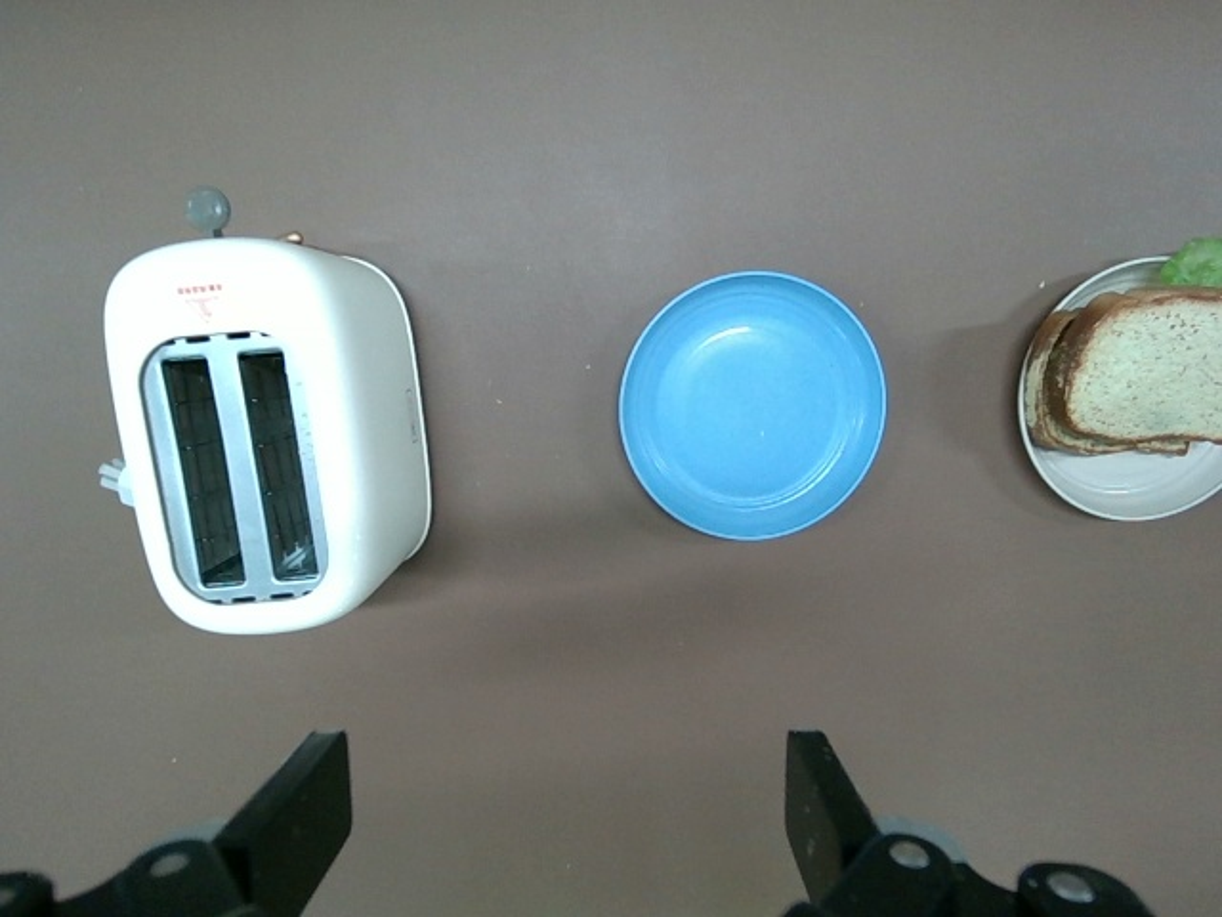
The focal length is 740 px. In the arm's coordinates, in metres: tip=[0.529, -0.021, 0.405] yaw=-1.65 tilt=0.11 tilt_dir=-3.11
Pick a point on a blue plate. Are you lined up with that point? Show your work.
Blue plate: pixel (753, 392)
Going straight down, the gripper lands at: (597, 443)
Error right in the picture: about 0.119 m
Error up in the picture: about 0.038 m
Picture right, in the arm's axes = (cos(yaw), sin(yaw)) = (cos(-1.65), sin(-1.65)) = (-0.079, -0.997)
Picture up, in the arm's axes = (-sin(yaw), cos(yaw)) = (0.997, -0.079)
Move = error right * picture right + error up * picture up = 0.119 * (-0.079, -0.997) + 0.038 * (0.997, -0.079) = (0.028, -0.122) m
New position = tip + move = (0.529, -0.021) + (0.028, -0.122) = (0.557, -0.143) m
Length of the move = sqrt(0.028^2 + (-0.122)^2) = 0.125 m
Lined up (within 0.02 m)? 0.125 >= 0.02, so no
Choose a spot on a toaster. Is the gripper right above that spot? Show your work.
Toaster: pixel (270, 472)
Going straight down, the gripper lands at: (597, 443)
Error right in the picture: about -0.182 m
Error up in the picture: about 0.015 m (measured in the arm's xy plane; from this camera angle, the point appears below the landing spot)
Picture right, in the arm's axes = (cos(yaw), sin(yaw)) = (cos(-1.65), sin(-1.65)) = (-0.079, -0.997)
Picture up, in the arm's axes = (-sin(yaw), cos(yaw)) = (0.997, -0.079)
Move = error right * picture right + error up * picture up = -0.182 * (-0.079, -0.997) + 0.015 * (0.997, -0.079) = (0.029, 0.180) m
New position = tip + move = (0.529, -0.021) + (0.029, 0.180) = (0.558, 0.159) m
Length of the move = sqrt(0.029^2 + 0.180^2) = 0.182 m
Lined up (within 0.02 m)? 0.182 >= 0.02, so no
